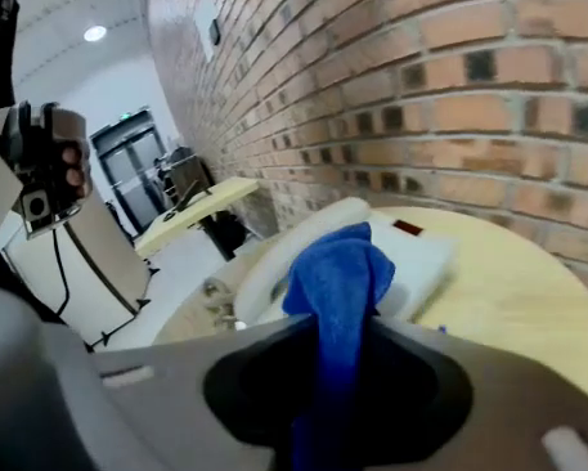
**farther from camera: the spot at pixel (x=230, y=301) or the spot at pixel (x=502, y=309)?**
I'd go with the spot at pixel (x=230, y=301).

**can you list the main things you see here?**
cloth, gripper, tables, wall, door, ceiling light

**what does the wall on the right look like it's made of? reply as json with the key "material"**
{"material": "brick"}

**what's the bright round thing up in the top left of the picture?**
it's a ceiling light.

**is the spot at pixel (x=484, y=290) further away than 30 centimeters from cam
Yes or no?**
No.

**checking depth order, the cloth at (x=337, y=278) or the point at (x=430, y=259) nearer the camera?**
The cloth sits closer.

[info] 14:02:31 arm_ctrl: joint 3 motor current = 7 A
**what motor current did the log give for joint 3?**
the log gave 7 A for joint 3.

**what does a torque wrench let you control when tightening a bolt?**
how much torque you apply

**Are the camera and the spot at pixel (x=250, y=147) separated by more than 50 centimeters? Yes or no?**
Yes.

